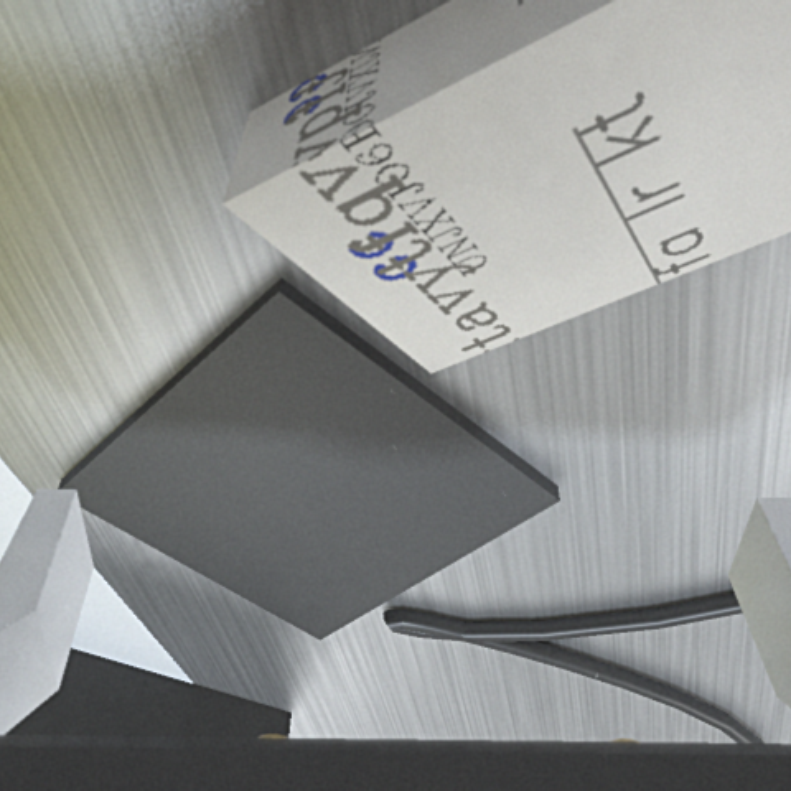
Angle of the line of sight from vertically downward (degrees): 43
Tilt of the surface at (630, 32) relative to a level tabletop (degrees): 24
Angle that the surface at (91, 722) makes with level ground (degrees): 90
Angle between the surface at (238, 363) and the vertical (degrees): 90
